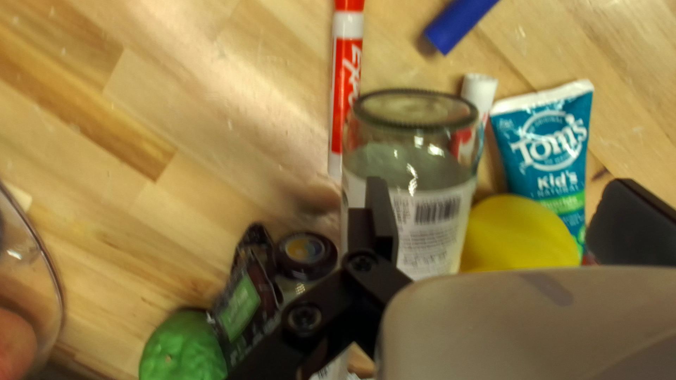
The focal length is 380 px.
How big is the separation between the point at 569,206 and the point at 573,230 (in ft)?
0.06

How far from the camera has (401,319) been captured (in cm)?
7.1

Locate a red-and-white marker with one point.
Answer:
(346, 98)

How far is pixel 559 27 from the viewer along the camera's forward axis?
20.5 cm

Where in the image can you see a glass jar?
[415,165]

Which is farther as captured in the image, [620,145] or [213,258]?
[213,258]

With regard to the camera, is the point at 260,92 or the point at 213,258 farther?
the point at 213,258

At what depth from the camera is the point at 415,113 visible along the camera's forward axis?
18.1cm

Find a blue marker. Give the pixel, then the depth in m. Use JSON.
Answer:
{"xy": [461, 25], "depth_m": 0.190}

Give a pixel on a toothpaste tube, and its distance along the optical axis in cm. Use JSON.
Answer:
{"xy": [545, 147], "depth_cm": 21.7}

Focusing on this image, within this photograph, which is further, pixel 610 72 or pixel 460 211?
pixel 610 72

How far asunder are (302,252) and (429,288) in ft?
0.54

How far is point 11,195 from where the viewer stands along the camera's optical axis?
27.1 centimetres

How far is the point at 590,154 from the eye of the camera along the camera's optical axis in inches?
9.43

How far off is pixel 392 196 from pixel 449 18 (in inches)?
3.79

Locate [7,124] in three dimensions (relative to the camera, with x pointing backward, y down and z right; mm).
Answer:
(-245, -46, -217)

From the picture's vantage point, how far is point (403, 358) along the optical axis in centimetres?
6.5

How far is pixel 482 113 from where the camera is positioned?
0.709 ft

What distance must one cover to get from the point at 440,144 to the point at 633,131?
150mm

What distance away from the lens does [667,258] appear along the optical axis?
0.11 m

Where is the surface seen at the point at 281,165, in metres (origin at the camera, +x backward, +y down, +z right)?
(-0.252, -0.020, -0.038)
